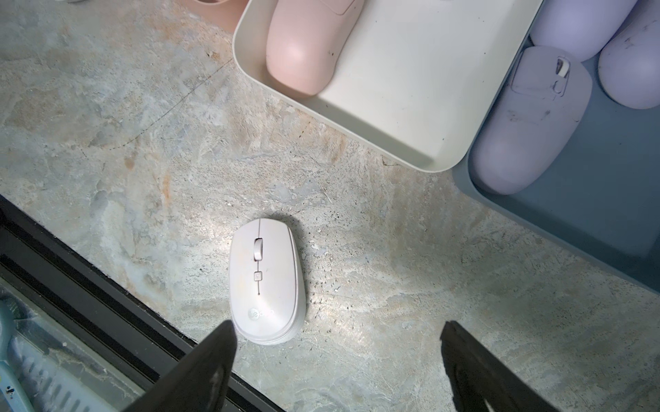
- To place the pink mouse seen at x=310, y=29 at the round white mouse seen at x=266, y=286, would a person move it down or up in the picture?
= down
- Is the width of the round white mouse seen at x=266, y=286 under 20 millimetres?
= Nope.
